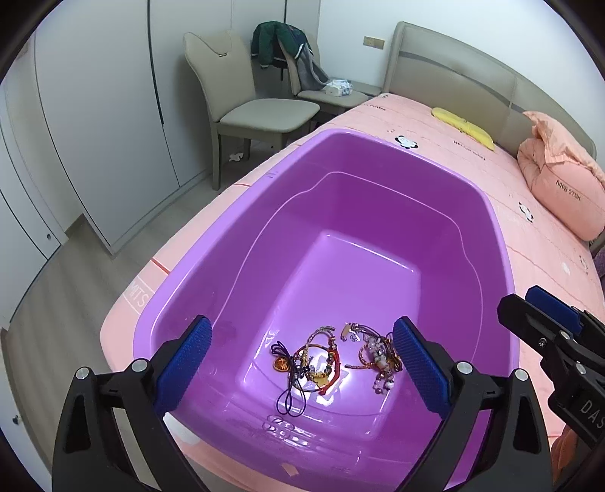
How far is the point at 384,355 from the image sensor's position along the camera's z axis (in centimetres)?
28.0

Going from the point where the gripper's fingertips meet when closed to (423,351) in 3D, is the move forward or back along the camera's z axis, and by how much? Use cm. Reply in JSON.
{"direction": "back", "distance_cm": 5.1}

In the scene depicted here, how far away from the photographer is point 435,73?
3.356 ft

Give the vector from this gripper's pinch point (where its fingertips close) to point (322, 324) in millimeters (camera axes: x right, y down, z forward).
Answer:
(27, 63, 175)

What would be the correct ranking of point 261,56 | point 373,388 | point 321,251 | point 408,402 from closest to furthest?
1. point 408,402
2. point 373,388
3. point 321,251
4. point 261,56

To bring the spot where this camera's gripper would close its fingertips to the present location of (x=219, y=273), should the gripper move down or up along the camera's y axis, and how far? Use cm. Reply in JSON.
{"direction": "up", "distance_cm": 2.0}

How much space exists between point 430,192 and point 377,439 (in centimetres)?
34.0

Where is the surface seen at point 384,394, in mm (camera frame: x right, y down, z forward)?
(106, 186, 249)

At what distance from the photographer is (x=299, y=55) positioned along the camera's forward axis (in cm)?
96.0

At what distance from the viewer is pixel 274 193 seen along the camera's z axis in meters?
0.207

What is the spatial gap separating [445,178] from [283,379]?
343 mm

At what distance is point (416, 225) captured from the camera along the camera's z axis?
0.332m

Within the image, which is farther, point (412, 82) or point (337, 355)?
point (412, 82)

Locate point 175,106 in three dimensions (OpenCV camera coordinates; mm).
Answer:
(-613, -700, 823)

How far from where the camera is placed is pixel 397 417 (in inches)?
8.22

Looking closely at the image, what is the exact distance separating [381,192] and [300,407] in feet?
1.040

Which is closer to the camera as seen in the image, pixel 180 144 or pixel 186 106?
pixel 186 106

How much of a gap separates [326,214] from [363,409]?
29.9 centimetres

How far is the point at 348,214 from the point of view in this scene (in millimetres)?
376

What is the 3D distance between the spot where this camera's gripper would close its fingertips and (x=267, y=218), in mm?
110

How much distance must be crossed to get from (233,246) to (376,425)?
27.0 centimetres

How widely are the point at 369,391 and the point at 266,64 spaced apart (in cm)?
153.6

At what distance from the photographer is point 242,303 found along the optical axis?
0.709 feet

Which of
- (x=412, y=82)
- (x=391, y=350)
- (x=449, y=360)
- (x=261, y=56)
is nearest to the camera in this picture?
(x=449, y=360)

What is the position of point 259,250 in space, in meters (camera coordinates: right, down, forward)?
(-0.041, -0.002, 0.217)

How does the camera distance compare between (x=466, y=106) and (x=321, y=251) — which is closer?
(x=321, y=251)

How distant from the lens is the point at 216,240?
14.9cm
